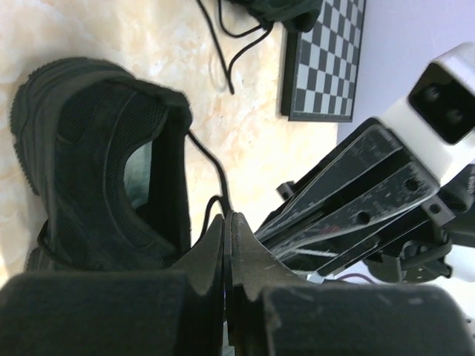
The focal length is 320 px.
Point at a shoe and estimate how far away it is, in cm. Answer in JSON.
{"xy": [92, 116], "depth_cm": 18.1}
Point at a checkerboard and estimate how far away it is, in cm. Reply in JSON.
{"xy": [322, 50], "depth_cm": 54.0}
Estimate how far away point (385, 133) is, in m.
0.19
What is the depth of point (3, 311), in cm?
3.1
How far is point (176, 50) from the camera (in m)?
0.32
